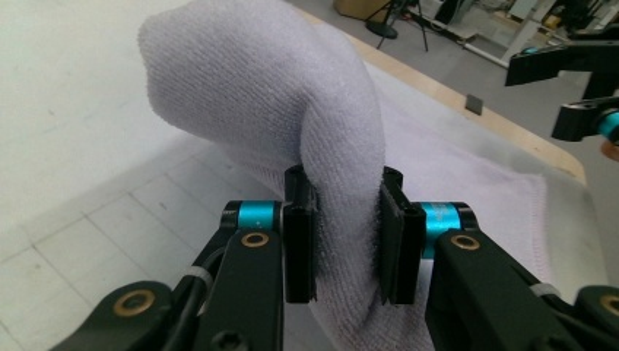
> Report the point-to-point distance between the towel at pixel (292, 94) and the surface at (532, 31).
3.71 metres
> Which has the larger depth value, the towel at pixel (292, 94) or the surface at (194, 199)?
the surface at (194, 199)
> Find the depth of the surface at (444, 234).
0.07 metres
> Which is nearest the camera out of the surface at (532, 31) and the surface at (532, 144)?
the surface at (532, 144)
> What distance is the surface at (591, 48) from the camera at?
0.22 metres
